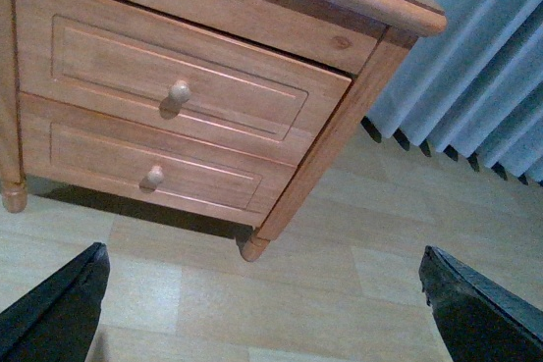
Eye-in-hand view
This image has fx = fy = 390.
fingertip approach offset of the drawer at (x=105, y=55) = 35.6 cm.
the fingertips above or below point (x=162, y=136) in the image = Below.
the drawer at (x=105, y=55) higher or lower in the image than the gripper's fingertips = Higher.
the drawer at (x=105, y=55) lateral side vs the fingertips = Left.
